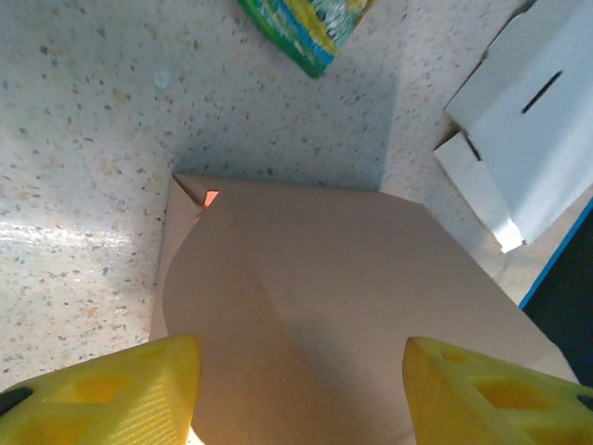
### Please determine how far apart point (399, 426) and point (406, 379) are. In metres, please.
0.019 metres

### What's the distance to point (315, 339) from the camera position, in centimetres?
11.0 centimetres

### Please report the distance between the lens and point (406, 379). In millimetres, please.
91 millimetres

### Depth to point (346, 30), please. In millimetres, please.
148 millimetres

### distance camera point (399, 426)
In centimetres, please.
9.9 centimetres

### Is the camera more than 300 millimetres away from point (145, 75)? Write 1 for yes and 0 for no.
0

